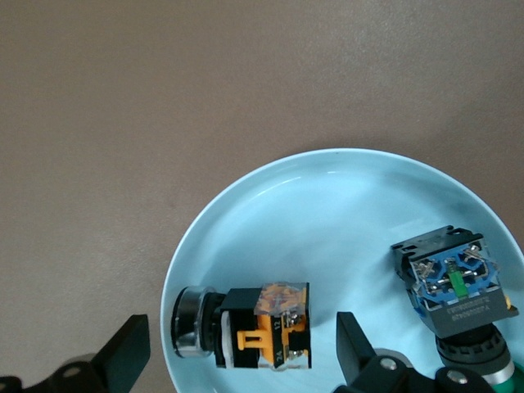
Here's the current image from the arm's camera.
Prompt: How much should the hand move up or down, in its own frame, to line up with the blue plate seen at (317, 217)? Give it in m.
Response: Go 0.053 metres up.

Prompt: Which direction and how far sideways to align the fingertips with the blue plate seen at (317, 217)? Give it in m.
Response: Close to 0.038 metres to the right.

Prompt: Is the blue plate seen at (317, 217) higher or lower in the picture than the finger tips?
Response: In the picture, the blue plate seen at (317, 217) appears higher than the finger tips.

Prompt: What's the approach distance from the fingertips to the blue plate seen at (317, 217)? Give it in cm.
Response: 0.8 centimetres.

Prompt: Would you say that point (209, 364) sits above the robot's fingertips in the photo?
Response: No.

